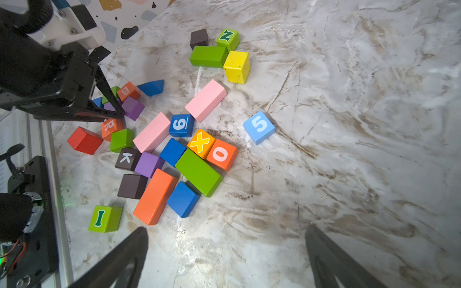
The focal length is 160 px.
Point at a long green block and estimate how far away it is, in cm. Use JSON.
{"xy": [194, 168], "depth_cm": 20.3}
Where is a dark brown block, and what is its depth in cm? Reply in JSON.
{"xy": [133, 183], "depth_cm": 21.8}
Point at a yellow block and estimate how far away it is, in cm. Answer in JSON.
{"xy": [237, 67], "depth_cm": 22.3}
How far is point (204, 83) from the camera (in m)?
0.268
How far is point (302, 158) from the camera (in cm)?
19.1
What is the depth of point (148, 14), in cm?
42.8
